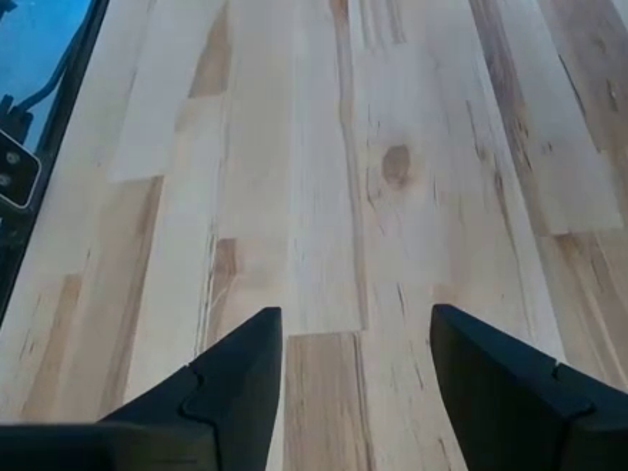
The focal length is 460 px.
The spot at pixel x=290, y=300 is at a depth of 24.8 centimeters.
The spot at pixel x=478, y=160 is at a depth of 26.6 centimeters.
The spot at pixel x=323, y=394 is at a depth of 22.0 centimeters.
